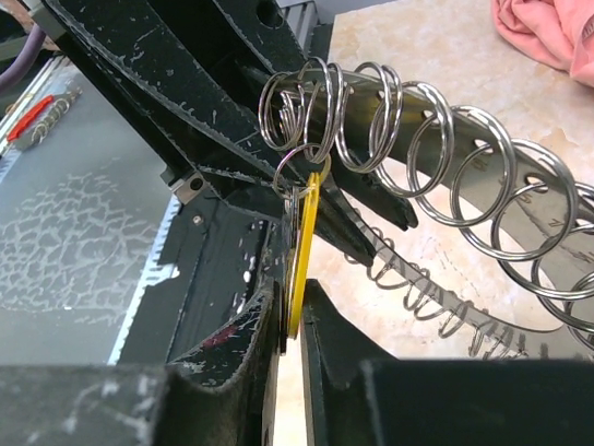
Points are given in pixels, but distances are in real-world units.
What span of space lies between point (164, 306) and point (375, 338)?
20.8cm

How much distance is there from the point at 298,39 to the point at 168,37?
56.4 cm

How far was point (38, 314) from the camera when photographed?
1.528ft

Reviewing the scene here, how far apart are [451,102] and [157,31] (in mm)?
410

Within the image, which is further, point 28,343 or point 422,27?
point 422,27

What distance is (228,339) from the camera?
90 millimetres

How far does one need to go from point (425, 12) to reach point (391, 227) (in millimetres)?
361

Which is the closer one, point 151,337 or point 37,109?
point 151,337

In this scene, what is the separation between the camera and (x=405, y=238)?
0.38 m

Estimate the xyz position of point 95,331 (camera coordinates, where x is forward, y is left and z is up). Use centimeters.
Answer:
(42.6, 20.1, -10.9)

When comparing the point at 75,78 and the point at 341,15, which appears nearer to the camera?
the point at 341,15

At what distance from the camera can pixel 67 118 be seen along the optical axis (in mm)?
722

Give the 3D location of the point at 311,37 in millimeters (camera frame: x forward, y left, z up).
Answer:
(655, -23, 283)

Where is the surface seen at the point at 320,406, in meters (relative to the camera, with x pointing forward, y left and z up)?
(0.077, -0.004, -0.033)

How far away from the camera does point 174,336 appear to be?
0.39 metres

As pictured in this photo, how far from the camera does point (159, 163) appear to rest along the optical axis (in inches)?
22.11

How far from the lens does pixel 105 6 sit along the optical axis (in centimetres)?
12.0

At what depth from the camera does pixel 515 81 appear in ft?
1.49

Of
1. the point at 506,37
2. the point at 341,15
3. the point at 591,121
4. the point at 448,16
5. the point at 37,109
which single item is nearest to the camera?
the point at 591,121

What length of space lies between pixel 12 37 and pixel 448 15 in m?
3.07

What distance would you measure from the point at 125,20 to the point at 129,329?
35.3 cm

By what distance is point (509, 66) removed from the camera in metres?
0.47

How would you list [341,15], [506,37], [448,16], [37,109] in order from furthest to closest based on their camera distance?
[37,109], [341,15], [448,16], [506,37]
